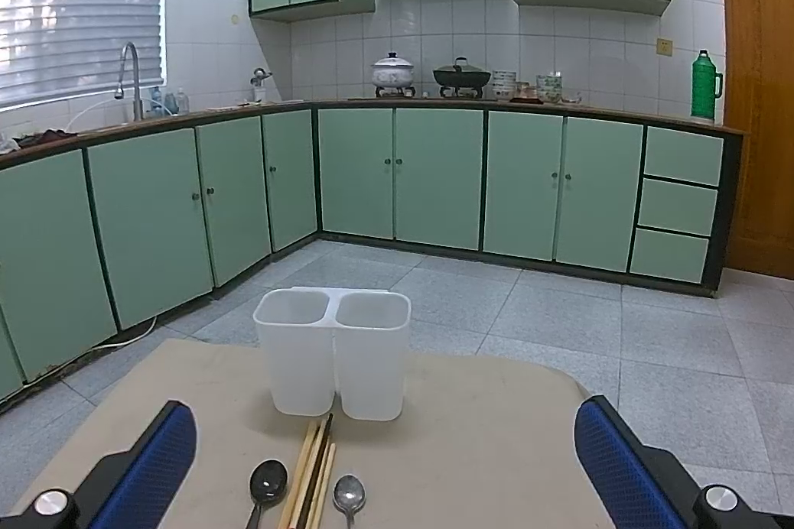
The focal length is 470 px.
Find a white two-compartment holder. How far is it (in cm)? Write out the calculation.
Location: (328, 341)
Endpoints: (262, 349), (406, 356)
Apparent size = √((406 - 262)² + (356 - 349)²) = 144 px
Physical size ≈ 14.2 cm
Distance from the camera = focal length · physical size / apparent size = 470 · 14.2 / 144 = 46.3 cm
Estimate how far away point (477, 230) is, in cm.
227.5
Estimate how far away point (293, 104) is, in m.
2.33
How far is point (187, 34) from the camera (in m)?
2.14
